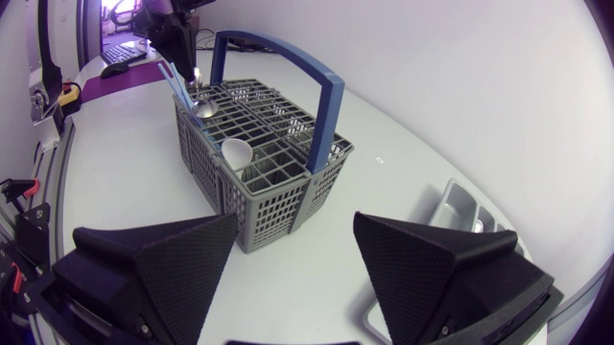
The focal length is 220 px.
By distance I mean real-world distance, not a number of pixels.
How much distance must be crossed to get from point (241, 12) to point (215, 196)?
4.532 feet

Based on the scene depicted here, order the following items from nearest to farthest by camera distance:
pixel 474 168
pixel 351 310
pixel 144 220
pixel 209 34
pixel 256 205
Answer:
pixel 256 205
pixel 351 310
pixel 144 220
pixel 474 168
pixel 209 34

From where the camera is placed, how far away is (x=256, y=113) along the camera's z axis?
262 mm

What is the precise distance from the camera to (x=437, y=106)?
0.555 m

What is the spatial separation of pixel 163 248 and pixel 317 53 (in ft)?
3.077

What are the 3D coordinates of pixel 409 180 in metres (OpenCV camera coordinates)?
(0.244, 0.042, 0.435)

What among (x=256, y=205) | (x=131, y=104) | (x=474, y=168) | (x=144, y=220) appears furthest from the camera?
(x=474, y=168)

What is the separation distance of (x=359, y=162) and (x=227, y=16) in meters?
1.505

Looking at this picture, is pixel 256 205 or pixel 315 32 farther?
pixel 315 32

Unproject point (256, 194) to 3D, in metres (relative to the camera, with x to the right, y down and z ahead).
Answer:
(-0.034, 0.026, 0.175)

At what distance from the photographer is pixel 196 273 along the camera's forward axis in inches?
2.40

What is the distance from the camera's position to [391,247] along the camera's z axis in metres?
0.070

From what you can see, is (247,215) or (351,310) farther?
(351,310)

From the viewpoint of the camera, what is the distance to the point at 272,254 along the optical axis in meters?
0.253

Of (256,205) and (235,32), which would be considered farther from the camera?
(235,32)

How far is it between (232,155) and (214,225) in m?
0.114

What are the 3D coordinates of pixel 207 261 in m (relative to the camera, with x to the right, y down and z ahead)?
(-0.034, 0.037, 0.070)

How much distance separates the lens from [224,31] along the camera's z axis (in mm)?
238

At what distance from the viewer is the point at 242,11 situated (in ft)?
3.716

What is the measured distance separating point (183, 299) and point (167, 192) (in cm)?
27.9

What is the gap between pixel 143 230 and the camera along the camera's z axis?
1.99 inches

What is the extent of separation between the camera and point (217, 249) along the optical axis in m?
0.079

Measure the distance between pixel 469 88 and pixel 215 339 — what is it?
76.1cm
